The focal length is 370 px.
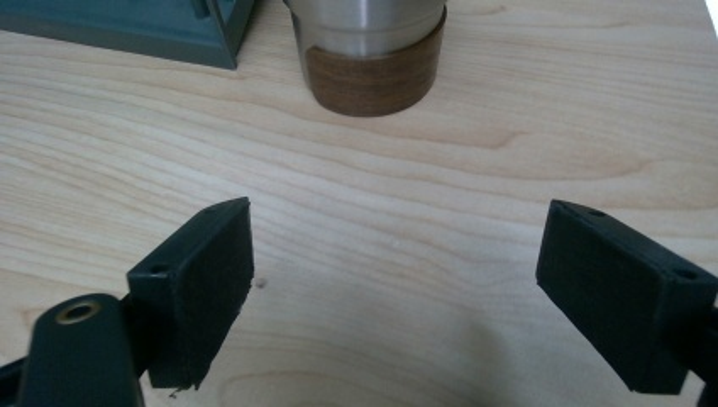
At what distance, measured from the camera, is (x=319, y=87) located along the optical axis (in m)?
0.163

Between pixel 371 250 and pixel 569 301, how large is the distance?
6.7 cm

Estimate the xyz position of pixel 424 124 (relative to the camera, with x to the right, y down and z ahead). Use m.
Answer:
(0.029, -0.035, 0.165)

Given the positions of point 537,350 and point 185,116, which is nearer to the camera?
point 537,350

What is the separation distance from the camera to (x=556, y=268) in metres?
0.084

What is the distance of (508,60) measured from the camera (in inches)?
7.33

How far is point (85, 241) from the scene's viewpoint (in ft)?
0.456

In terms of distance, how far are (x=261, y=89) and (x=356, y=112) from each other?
5.1cm

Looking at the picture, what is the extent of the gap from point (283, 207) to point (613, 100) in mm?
157

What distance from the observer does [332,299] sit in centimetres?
12.4

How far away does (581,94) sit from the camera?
0.564ft

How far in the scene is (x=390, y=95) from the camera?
158 mm

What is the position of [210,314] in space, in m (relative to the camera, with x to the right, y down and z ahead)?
(-0.028, 0.021, 0.070)

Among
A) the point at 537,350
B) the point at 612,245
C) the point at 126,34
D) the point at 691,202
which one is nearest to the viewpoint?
the point at 612,245

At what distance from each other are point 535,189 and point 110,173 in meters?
0.176

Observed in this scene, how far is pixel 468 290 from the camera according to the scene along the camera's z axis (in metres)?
0.124

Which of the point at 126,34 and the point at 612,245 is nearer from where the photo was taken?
the point at 612,245
